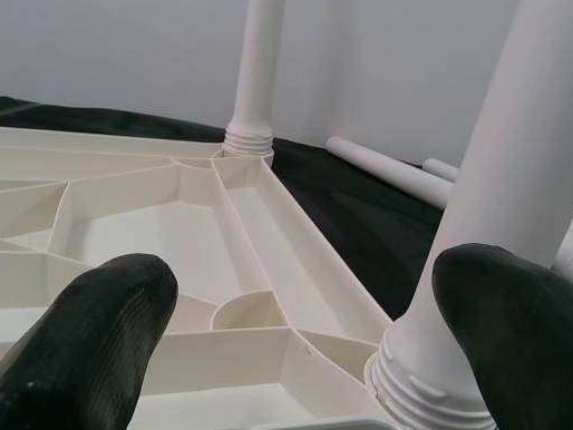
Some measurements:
Prompt: How far is the spot at pixel (209, 167) from me, looking through this camera?
Response: ~43.4 cm

Prompt: Is the spot at pixel (86, 348) less than 4 cm from the camera? Return a boolean.
Response: false

Prompt: Looking at this photo, is the spot at pixel (448, 264) farther from the camera than the spot at pixel (31, 217)? Return a boolean.
Response: false

Prompt: Which has the lower depth value, the spot at pixel (405, 342) or the spot at pixel (167, 119)?
Response: the spot at pixel (405, 342)

Prompt: From the camera, how far is the spot at pixel (532, 48)?
Response: ~13.7 cm

Prompt: Distance, the spot at pixel (448, 264) to the spot at pixel (405, 342)?
Response: ~8.0 cm

